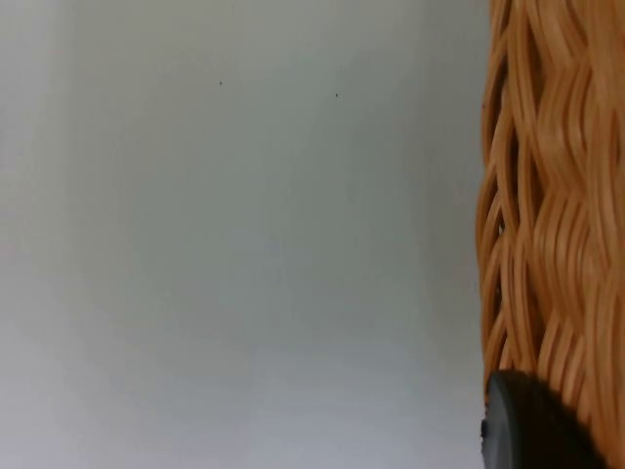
Which is the more faraway one, the surface at (154,355) or the surface at (401,260)? -> The surface at (401,260).
Which is at a greater distance from the camera, the surface at (192,255) or the surface at (477,383)? -> The surface at (477,383).
What's the camera's distance to the surface at (160,420)? -> 25.4 centimeters.
The surface at (273,236) is less than 15 centimeters from camera, true? -> No.
